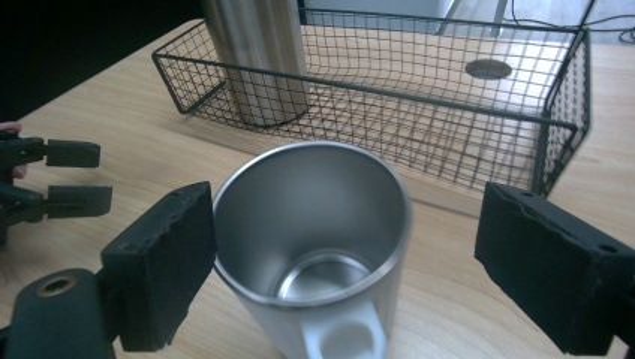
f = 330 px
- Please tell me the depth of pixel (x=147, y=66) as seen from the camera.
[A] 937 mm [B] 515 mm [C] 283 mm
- B
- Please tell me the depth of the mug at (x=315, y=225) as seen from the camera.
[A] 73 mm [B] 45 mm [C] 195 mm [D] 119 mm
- C
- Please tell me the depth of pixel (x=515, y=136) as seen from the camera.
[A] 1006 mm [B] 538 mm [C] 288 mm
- C
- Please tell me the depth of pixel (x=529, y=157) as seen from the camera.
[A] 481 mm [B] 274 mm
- B
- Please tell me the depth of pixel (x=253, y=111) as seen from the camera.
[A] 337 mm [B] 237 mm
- A
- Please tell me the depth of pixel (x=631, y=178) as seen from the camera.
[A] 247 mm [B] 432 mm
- A
